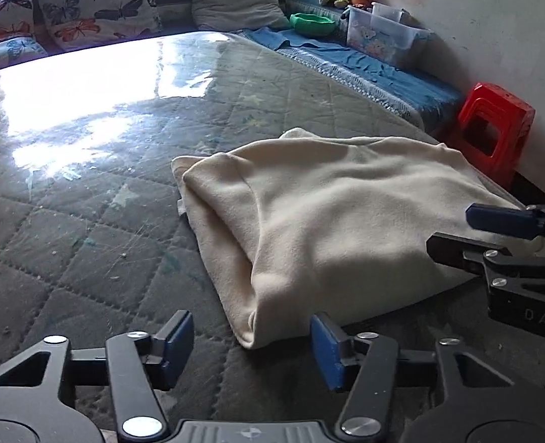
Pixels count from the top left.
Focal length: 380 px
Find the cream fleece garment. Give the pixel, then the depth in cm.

<330, 227>, 21.3 centimeters

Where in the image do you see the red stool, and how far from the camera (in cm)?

<494, 125>, 153.0 centimeters

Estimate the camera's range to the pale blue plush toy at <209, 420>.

not in the image

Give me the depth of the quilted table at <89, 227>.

22.1 centimeters

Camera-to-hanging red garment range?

no hanging red garment visible

